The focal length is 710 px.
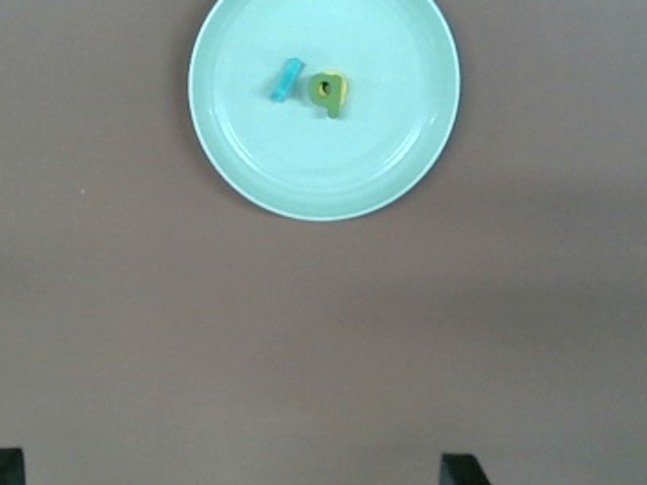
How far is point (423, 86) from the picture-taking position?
531mm

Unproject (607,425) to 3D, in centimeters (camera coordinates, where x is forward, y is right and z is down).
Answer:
(64.7, 25.2, 16.3)

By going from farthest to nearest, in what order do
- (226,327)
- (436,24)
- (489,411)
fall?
(489,411), (226,327), (436,24)

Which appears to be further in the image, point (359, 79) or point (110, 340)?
point (110, 340)

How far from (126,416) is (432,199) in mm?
325

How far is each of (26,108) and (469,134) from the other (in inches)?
13.54

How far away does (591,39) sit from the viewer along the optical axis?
537 millimetres

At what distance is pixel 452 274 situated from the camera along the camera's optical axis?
592mm

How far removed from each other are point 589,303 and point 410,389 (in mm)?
167

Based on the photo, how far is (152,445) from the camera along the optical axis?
629 millimetres

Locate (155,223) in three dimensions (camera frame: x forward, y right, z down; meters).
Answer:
(0.563, -0.136, -0.016)

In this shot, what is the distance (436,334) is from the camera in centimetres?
60.8

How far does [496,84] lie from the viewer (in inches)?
21.40

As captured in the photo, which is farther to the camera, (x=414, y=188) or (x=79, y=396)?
(x=79, y=396)

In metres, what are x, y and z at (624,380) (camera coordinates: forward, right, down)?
(0.633, 0.261, 0.120)

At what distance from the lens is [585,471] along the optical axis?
66.2 centimetres

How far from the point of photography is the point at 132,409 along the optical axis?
616 millimetres

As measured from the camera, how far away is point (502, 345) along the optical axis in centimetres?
61.5

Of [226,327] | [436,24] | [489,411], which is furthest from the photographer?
[489,411]

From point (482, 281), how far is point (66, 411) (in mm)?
376

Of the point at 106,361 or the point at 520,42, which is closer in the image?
the point at 520,42

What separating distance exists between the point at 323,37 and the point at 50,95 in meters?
0.213

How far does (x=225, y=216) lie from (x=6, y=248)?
0.597 feet
